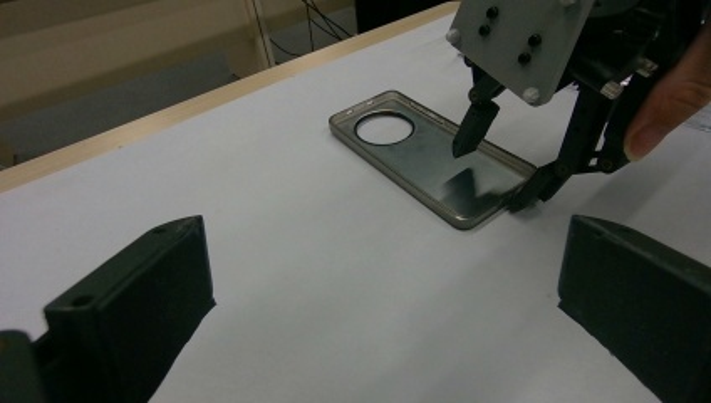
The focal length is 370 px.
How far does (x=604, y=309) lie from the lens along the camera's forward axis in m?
0.077

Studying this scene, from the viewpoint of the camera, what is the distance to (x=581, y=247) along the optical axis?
8.2cm

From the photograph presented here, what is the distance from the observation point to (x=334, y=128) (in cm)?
32.8

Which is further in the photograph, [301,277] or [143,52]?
[143,52]

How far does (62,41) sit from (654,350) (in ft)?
5.581

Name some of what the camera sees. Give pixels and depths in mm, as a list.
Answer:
- phone case (428,158): 291 mm

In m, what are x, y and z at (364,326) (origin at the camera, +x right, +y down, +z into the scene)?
(0.005, 0.066, 0.193)

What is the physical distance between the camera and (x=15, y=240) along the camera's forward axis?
10.50 inches

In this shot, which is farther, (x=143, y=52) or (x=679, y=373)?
(x=143, y=52)

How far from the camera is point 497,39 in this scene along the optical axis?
0.149 meters

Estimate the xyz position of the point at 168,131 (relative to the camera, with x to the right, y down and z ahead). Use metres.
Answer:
(-0.190, -0.071, 0.369)

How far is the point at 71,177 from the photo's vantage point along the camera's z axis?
0.326m

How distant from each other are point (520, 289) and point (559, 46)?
126 mm

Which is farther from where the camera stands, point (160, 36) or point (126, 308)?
point (160, 36)

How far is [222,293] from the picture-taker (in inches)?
8.54

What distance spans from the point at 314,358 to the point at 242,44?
6.149 feet

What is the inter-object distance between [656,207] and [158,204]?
13.97 inches

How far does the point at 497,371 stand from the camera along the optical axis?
16.9 cm
